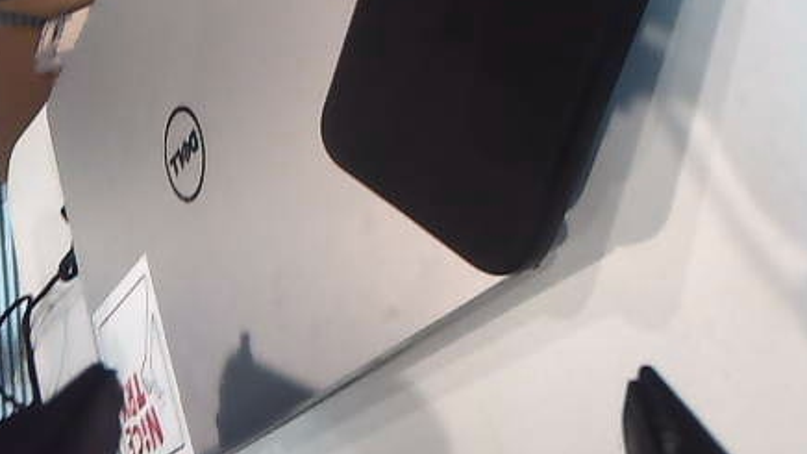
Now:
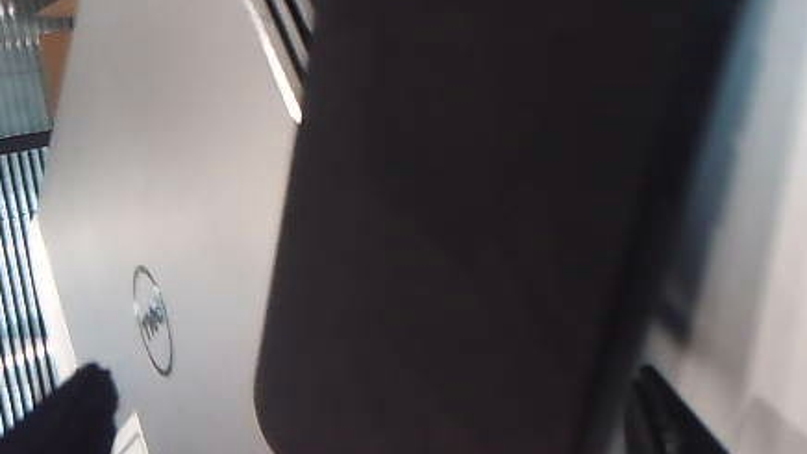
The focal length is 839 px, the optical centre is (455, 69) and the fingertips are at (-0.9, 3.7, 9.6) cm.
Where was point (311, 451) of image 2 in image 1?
[373, 150]
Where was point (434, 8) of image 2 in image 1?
out of view
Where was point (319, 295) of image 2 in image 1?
[394, 28]
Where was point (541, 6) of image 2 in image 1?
out of view
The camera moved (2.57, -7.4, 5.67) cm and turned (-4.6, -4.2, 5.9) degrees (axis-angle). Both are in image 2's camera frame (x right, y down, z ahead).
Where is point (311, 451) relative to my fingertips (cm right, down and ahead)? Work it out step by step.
In image 1: (373, 150)
Lens distortion: small
With the camera's turn undone = (373, 150) rotated by (4.6, 4.2, -5.9) degrees = (440, 87)
Parallax in y = 87 - 451 = -364 px
Pixels from centre = 87 - 69 = 18 px
Depth = (focal length · move down - pixels from centre · move ahead) / parallax = (839 · (-7.4) - 18 · 5.67) / (-364) = (-6208.6 - 102.06) / (-364) = -6310.66 / (-364) = 17.3 cm
Right of the camera = (x - centre x) · depth / focal length = (311 - 455) · 17.3 / 839 = -3.0 cm
Down from the camera = (y - centre y) · depth / focal length = (451 - 69) · 17.3 / 839 = 7.9 cm
From the fingertips = (right, down, depth) - fingertips = (-3.0, 7.9, 17.3) - (-0.9, 3.7, 9.6) = (-2.1, 4.2, 7.7) cm
Between the fingers? no
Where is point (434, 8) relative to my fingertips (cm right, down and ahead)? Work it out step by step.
In image 1: out of view, so can't triangulate
Estimated depth ≈ 13.9 cm
Right of the camera = (x - centre x) · depth / focal length = (434 - 455) · 13.9 / 839 = -0.3 cm
Down from the camera = (y - centre y) · depth / focal length = (8 - 69) · 13.9 / 839 = -1.0 cm
From the fingertips = (right, down, depth) - fingertips = (-0.3, -1.0, 13.9) - (-0.9, 3.7, 9.6) = (0.6, -4.7, 4.3) cm
Between the fingers? no
